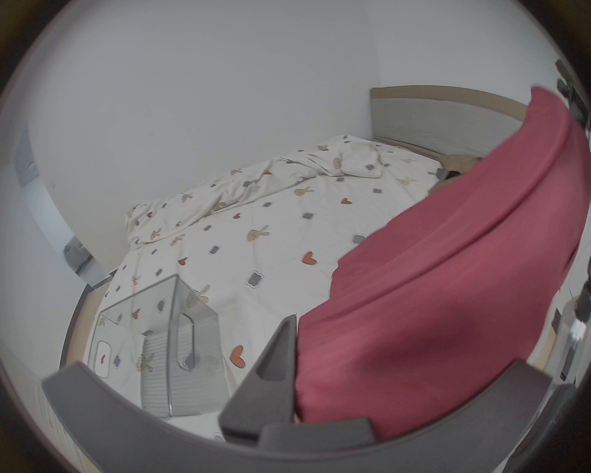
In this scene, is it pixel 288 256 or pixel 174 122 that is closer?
pixel 288 256

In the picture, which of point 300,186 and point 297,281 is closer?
point 297,281

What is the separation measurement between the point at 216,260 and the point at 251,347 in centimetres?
30.0

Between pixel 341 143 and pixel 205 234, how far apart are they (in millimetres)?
773

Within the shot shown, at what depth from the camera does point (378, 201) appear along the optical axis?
0.502 metres

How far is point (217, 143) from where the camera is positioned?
87.1cm

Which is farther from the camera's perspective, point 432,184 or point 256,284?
point 432,184

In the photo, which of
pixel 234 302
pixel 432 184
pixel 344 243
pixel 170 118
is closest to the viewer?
pixel 234 302

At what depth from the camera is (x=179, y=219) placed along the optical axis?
0.738 m

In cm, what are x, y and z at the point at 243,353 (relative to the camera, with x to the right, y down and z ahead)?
(-9.9, 22.1, 25.5)

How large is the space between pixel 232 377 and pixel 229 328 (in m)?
0.104

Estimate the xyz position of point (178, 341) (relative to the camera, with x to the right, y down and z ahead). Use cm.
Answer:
(-16.2, 14.4, 16.6)

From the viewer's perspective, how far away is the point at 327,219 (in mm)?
491

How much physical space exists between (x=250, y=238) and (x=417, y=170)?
796 millimetres

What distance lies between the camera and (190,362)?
16.7cm

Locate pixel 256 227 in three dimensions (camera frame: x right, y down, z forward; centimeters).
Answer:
(-13.5, -3.6, 55.4)

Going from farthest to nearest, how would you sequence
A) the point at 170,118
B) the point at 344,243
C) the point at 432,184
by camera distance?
the point at 170,118
the point at 432,184
the point at 344,243

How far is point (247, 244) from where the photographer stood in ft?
1.624

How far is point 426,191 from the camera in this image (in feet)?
1.564

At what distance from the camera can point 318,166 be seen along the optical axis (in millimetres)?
719

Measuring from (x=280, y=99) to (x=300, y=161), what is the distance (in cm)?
51.0

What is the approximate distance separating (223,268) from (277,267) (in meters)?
0.167

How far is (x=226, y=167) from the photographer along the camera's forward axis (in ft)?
3.201
